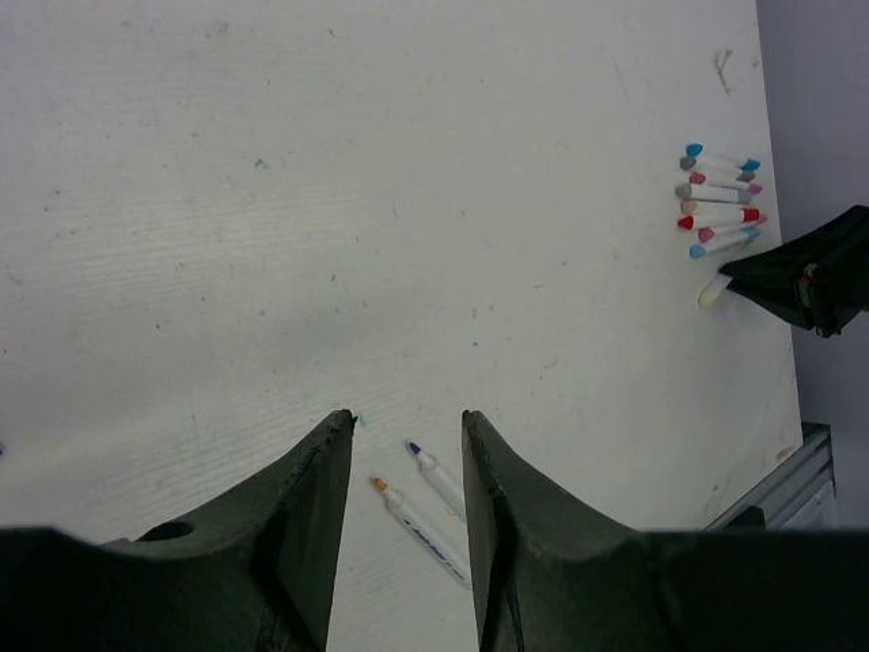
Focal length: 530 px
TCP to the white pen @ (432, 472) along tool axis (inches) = 3.0
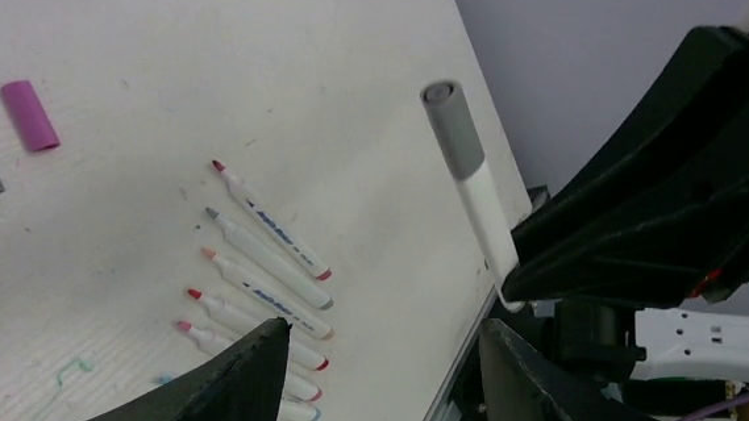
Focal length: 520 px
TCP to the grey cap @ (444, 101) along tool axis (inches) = 1.5
